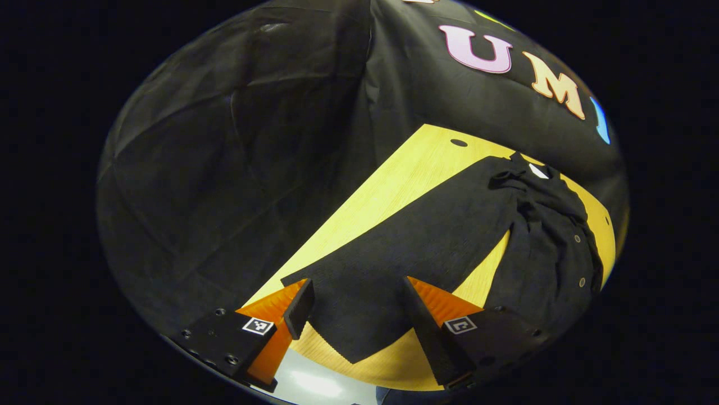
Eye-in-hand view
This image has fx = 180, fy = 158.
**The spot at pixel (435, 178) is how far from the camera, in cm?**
Somewhere near 28.2 cm.

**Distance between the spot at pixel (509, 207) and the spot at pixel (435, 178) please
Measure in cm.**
My estimate is 14.2 cm.

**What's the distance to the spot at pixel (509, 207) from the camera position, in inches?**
8.2 in.

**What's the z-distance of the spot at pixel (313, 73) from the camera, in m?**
0.356 m, roughly.

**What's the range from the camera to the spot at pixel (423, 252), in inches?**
Approximately 6.9 in.

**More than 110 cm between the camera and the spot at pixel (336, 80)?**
No

